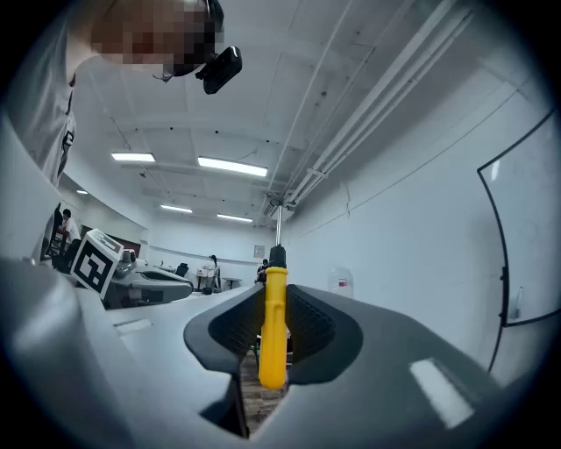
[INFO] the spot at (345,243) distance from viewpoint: 70 in
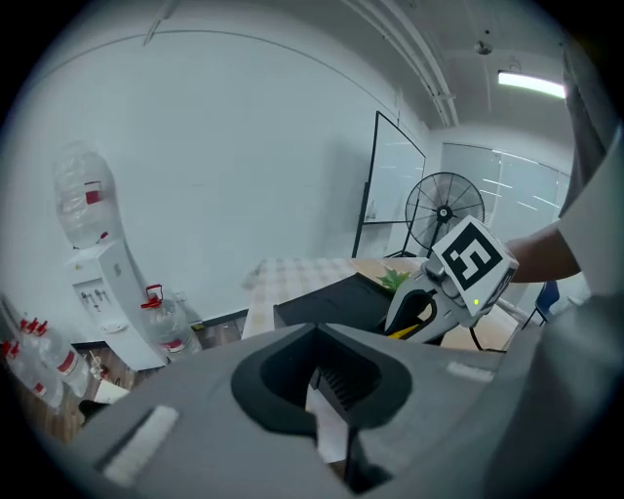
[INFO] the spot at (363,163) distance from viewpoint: 49 in
